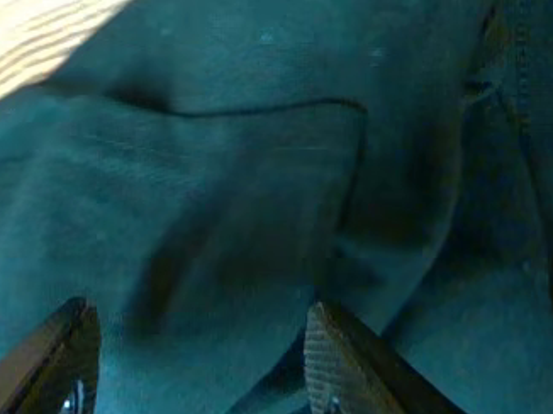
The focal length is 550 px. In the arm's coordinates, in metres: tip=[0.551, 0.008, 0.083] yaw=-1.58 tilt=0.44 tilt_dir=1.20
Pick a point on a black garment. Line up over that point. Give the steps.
Black garment: at (312, 136)
Going straight down, the gripper lands at: (315, 169)
Offset right in the image ≈ 0.002 m
Offset up in the image ≈ 0.014 m
Image right, in the arm's axes = (cos(yaw), sin(yaw)) = (cos(-1.58), sin(-1.58)) = (-0.009, -1.000)
Image up, in the arm's axes = (-sin(yaw), cos(yaw)) = (1.000, -0.009)
Move = offset right * image right + offset up * image up = 0.002 * (-0.009, -1.000) + 0.014 * (1.000, -0.009) = (0.014, -0.002) m
New position = tip + move = (0.551, 0.008) + (0.014, -0.002) = (0.565, 0.006) m
Length of the move = sqrt(0.014^2 + (-0.002)^2) = 0.014 m
Lined up before the move (within 0.02 m)? 0.014 < 0.02, so yes
